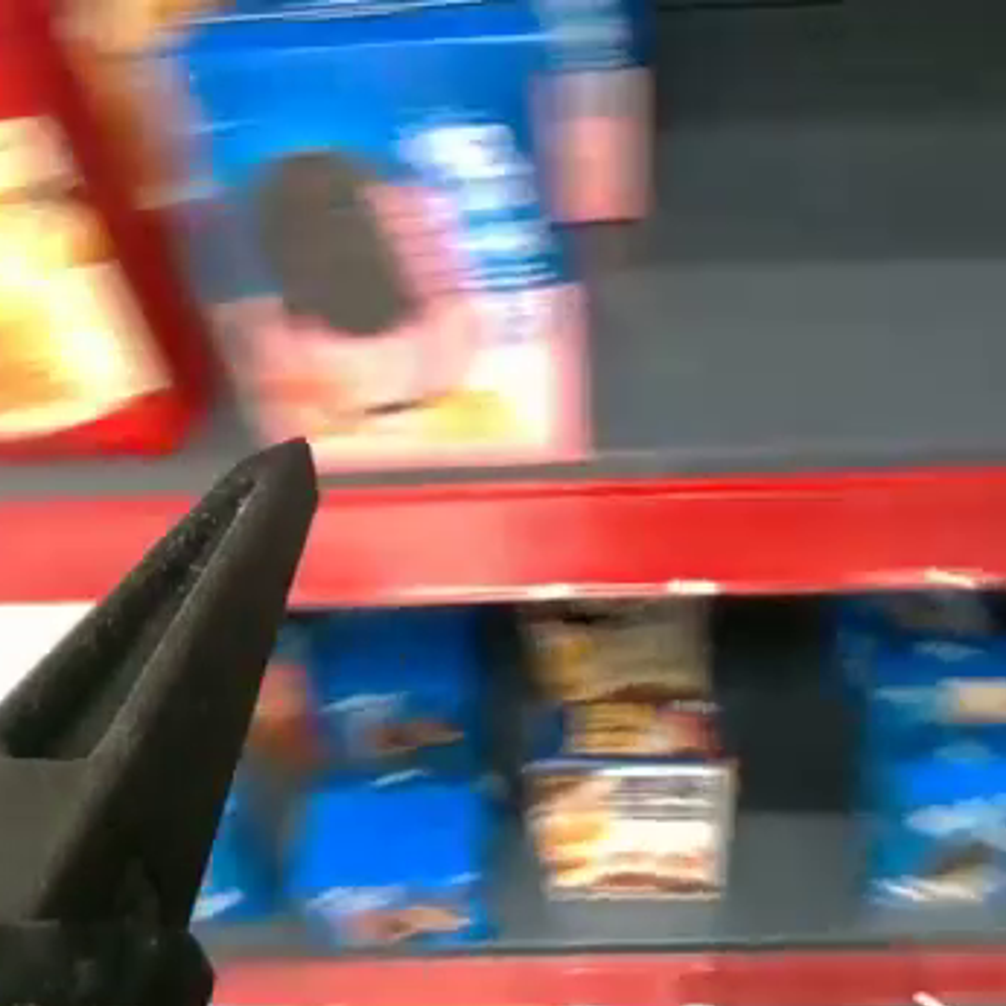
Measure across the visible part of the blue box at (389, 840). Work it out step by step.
Actual span: about 9.6 cm
Endpoints: (389, 780), (389, 946)
Span in pixels = 946 - 780 = 166 px
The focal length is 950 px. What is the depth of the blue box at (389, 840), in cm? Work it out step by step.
Depth = focal length * actual span / span in pixels = 950 * 9.6 / 166 = 54.9 cm
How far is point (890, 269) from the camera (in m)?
0.331
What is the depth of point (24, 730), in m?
0.078
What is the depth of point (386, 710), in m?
0.597
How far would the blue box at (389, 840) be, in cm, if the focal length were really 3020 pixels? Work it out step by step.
Depth = focal length * actual span / span in pixels = 3020 * 9.6 / 166 = 174.7 cm
